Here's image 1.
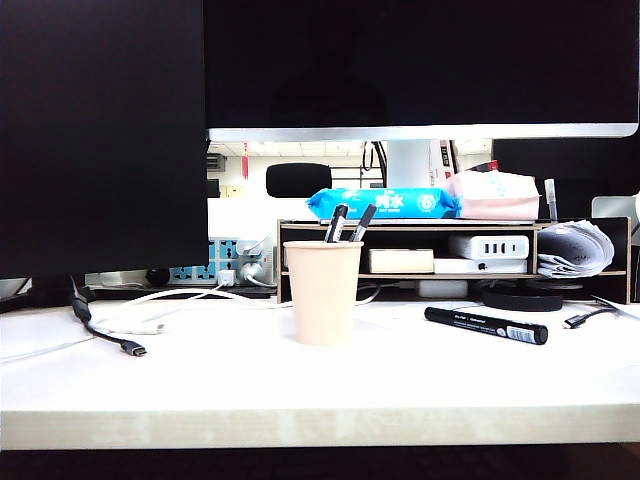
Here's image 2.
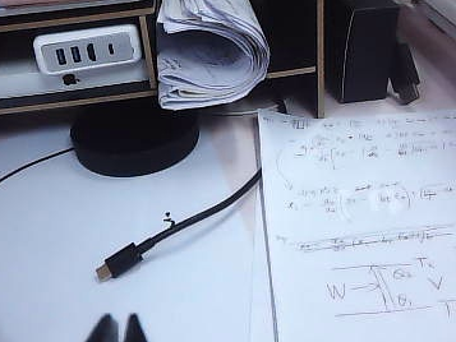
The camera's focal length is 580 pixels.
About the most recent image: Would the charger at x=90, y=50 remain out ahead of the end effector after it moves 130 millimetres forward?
yes
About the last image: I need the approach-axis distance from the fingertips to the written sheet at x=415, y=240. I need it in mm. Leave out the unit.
178
